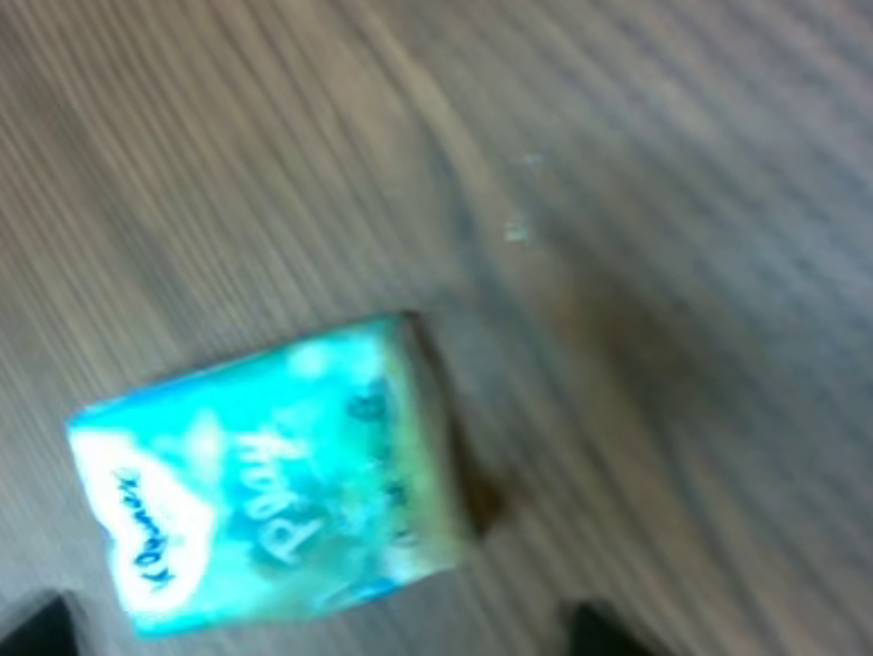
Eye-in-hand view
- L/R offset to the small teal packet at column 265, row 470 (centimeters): 1.4 to the left
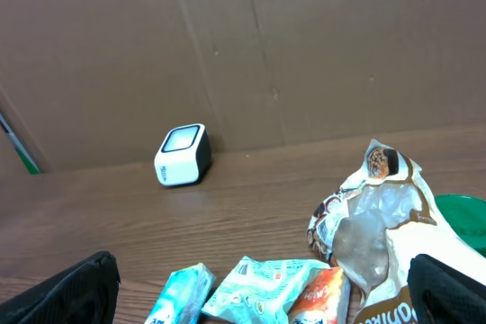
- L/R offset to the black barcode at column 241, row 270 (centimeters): 3.2 to the left
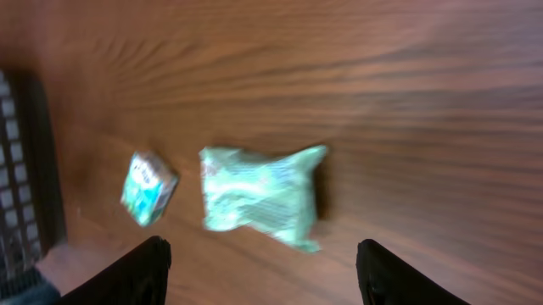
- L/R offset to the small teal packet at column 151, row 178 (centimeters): 12.5 to the left
